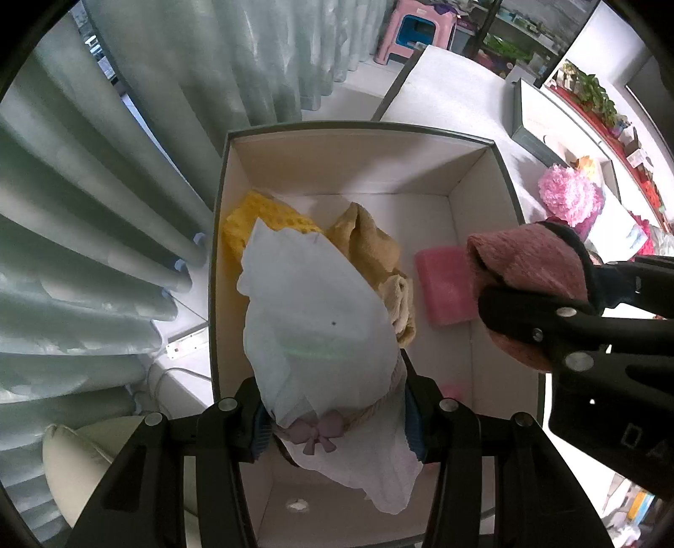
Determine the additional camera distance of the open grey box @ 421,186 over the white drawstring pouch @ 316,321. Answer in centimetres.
15.7

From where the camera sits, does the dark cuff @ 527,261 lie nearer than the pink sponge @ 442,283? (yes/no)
Yes.

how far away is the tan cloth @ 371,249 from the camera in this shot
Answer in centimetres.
19.8

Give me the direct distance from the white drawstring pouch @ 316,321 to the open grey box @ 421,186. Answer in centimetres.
20.7

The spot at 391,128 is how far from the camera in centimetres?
15.0

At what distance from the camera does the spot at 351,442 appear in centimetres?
7.3

